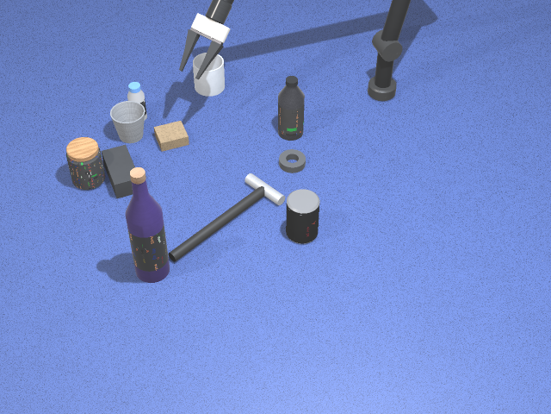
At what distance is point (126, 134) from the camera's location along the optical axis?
7.112 ft

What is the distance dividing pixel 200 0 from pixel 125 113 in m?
0.609

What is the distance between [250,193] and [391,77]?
0.540 metres

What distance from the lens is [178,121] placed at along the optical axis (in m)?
2.214

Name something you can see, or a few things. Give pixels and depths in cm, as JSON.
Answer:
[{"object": "bottle", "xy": [291, 110], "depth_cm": 213.6}, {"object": "jar", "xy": [85, 163], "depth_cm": 201.7}]

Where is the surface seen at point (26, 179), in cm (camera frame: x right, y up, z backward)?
(-61.1, 6.6, -210.7)

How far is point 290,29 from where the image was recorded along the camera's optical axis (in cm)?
254.2

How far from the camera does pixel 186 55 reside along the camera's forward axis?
2.060 metres

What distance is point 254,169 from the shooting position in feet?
7.005

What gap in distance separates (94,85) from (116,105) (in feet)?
0.704

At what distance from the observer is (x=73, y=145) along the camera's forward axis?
2033 millimetres

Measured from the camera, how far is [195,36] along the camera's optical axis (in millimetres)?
2049

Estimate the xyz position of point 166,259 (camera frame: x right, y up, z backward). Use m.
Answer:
(-0.237, -0.113, -1.870)

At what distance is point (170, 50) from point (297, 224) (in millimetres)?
815

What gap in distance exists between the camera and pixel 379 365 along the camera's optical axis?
174.5 cm

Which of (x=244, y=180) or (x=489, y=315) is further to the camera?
(x=244, y=180)

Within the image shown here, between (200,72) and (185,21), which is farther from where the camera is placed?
(185,21)

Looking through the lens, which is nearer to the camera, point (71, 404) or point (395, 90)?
point (71, 404)
